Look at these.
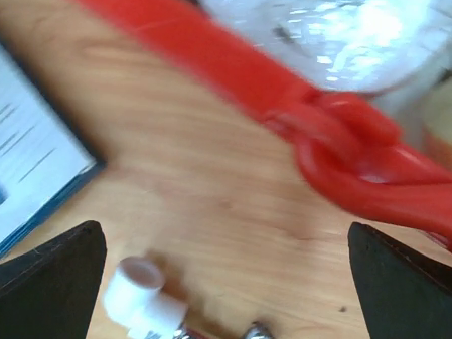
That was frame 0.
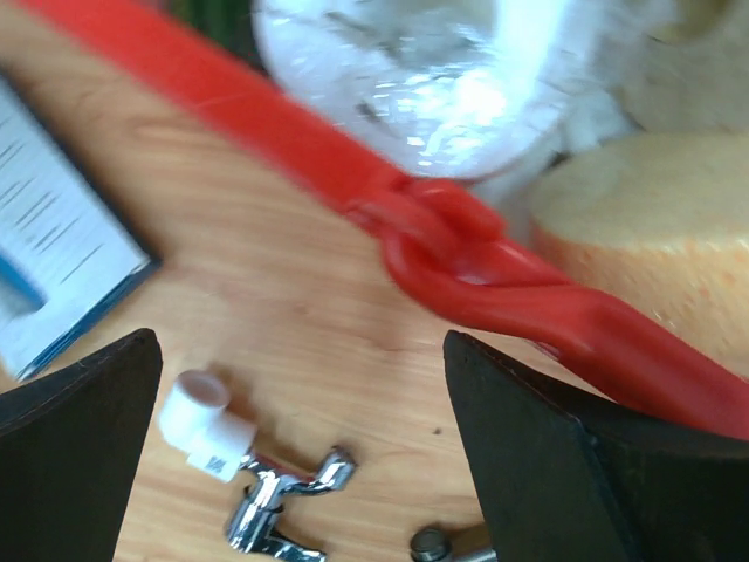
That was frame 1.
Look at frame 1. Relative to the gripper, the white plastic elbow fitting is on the left.
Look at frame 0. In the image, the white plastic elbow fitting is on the left.
